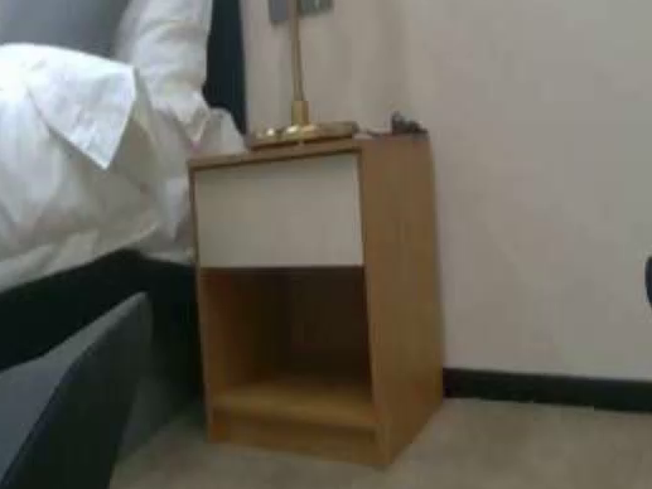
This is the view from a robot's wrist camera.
how far away is the spot at pixel (192, 459) from the spot at pixel (648, 6)
Answer in metres. Number only.
Answer: 1.067
does the spot at pixel (192, 459) sit closer to the lens than the spot at pixel (136, 154) does
Answer yes or no.
Answer: No
What is the distance between the spot at pixel (362, 451) and the spot at pixel (401, 227), measured point to point? Answer in metres. Number only.
Answer: 0.319
depth from camera for the spot at pixel (648, 6)
Answer in metres. Number only.
Answer: 1.087
When you look at this picture and think about how far things are from the camera, which would you say is nearer, the spot at pixel (362, 451) or the spot at pixel (436, 28)?
Answer: spot at pixel (362, 451)
Determine the distance from the spot at pixel (193, 185) to the spot at pixel (136, 154). Answer in metres. Number only.
Answer: 0.182
